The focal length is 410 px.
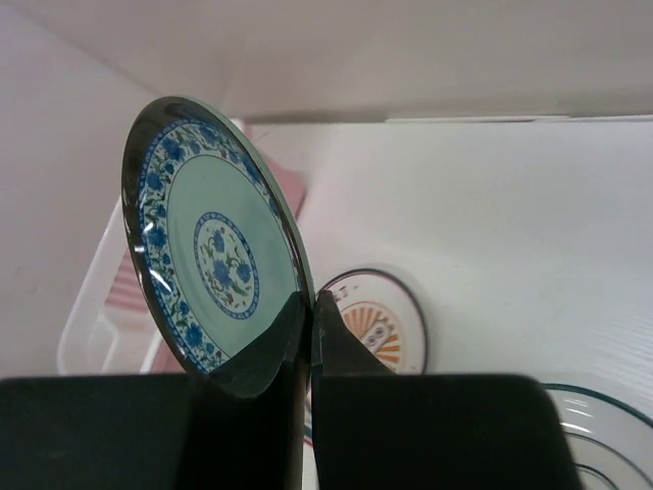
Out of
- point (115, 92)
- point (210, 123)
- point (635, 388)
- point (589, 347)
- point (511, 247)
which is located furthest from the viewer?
point (115, 92)

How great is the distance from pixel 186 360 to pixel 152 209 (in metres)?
0.081

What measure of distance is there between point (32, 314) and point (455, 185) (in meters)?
0.815

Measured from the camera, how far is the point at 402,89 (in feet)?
1.511

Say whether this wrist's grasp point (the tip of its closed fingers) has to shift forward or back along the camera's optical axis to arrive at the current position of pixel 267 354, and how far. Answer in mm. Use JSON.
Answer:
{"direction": "back", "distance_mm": 62}

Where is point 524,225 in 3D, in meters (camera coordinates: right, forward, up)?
(0.183, 0.374, 0.021)

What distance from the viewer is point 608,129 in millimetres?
353

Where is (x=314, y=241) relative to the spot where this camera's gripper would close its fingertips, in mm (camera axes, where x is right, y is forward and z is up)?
(-14, 403, 28)

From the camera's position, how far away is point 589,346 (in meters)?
0.312

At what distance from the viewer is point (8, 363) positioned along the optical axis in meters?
0.765

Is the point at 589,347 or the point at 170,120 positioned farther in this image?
the point at 589,347

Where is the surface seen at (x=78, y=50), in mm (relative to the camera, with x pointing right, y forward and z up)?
(-464, 738, 366)

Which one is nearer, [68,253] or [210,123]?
[210,123]

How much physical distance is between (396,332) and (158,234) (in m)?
0.284

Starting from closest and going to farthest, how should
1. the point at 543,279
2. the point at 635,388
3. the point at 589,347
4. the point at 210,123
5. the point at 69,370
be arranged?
the point at 210,123, the point at 635,388, the point at 589,347, the point at 543,279, the point at 69,370

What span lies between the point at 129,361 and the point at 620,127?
0.690m

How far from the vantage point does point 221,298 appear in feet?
0.638

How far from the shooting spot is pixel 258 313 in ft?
0.582

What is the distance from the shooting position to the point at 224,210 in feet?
0.560

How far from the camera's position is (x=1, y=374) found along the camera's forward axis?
0.761 metres

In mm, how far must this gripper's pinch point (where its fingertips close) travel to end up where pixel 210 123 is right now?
78

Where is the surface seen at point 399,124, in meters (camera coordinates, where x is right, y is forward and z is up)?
(0.091, 0.520, 0.160)

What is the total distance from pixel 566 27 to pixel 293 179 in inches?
14.32

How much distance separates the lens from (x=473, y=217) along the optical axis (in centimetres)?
41.0

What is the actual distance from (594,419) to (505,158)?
24.6cm

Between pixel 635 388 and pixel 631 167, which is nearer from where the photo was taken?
pixel 635 388

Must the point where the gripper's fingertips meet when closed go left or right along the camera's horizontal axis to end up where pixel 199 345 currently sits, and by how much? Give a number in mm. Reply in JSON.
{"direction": "left", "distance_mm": 64}
